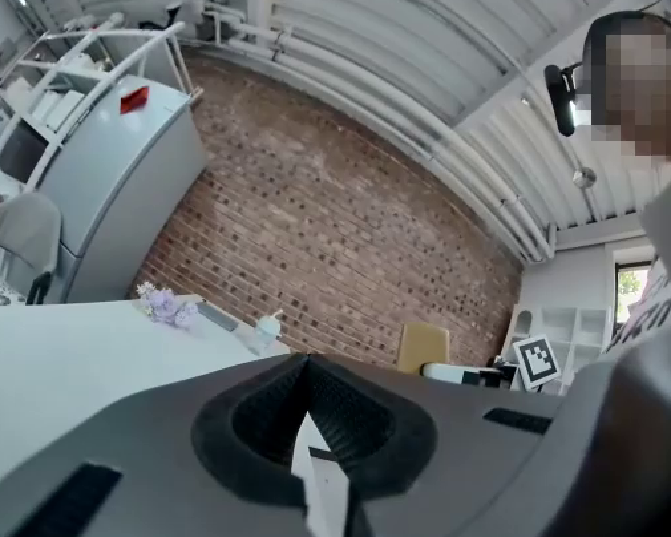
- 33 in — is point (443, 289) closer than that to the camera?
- no
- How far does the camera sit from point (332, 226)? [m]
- approx. 1.415 m
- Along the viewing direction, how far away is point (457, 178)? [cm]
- approx. 167.2 cm
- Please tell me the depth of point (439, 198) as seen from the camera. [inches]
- approx. 70.1 in
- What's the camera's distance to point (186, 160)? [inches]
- approx. 33.3 in
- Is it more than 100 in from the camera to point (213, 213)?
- no
